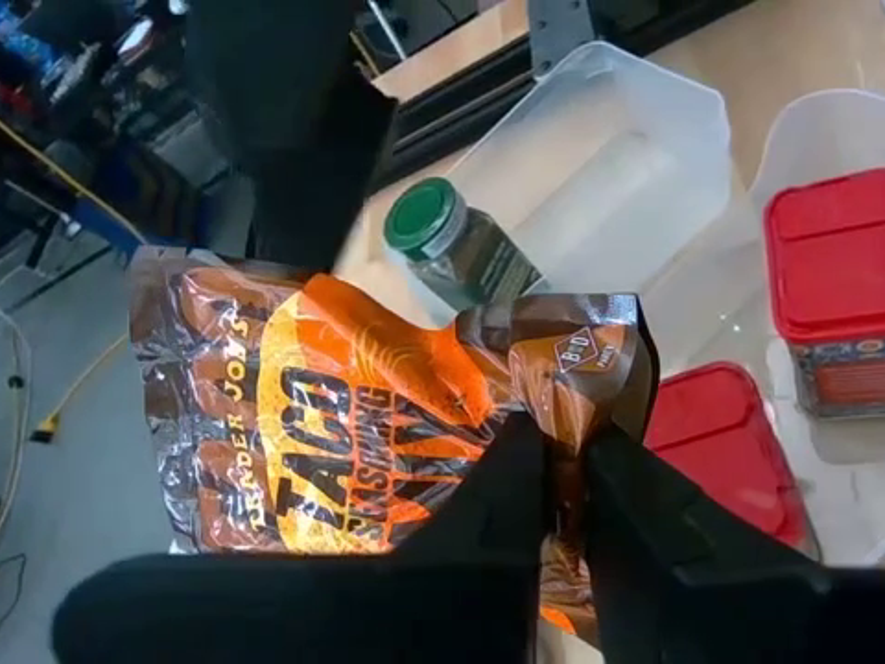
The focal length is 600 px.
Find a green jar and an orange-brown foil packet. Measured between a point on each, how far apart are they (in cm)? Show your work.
Green jar: at (450, 240), depth ~ 29.5 cm
Orange-brown foil packet: at (327, 408), depth ~ 11.8 cm
Difference across the image ~ 6.3 cm
Depth difference = 29.5 - 11.8 = 17.7 cm
Total distance = sqrt(difference across the image**2 + depth difference**2) = sqrt(6.3**2 + 17.7**2) = 18.8 cm
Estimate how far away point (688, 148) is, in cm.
35.1
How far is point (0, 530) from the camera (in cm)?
237.9
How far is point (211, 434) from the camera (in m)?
0.128
